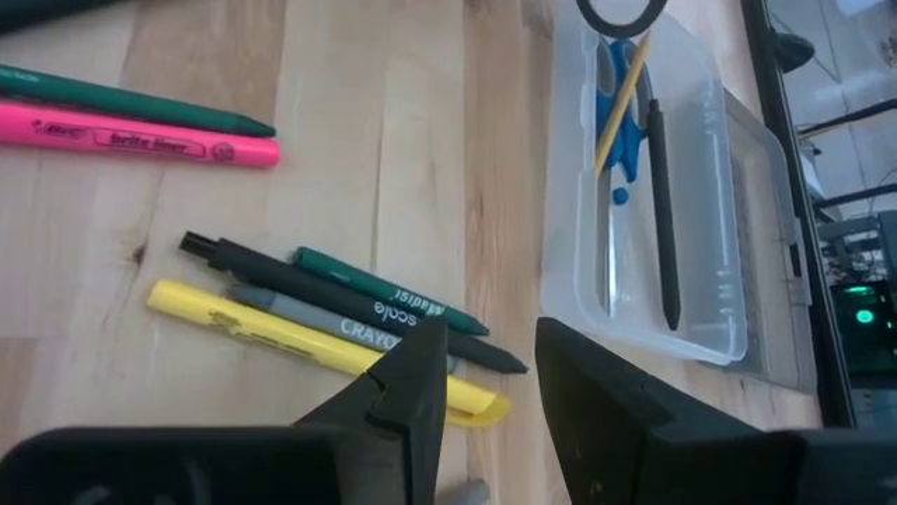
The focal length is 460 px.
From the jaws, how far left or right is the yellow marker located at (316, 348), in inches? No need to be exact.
Close to 2 in left.
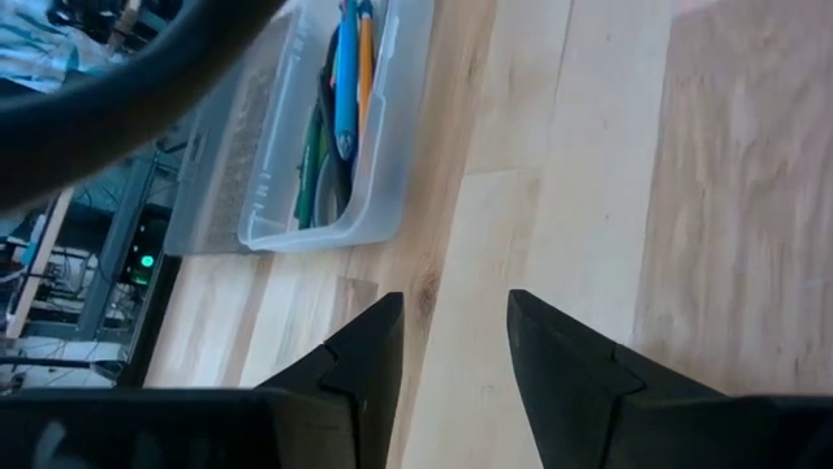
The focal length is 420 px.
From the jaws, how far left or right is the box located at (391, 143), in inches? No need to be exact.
Close to 1 in left.
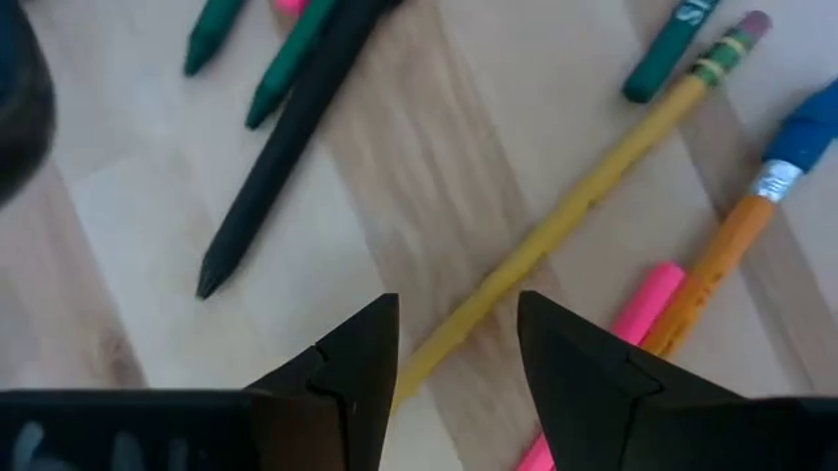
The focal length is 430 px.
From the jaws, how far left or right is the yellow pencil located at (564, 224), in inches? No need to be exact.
Close to 1 in right.
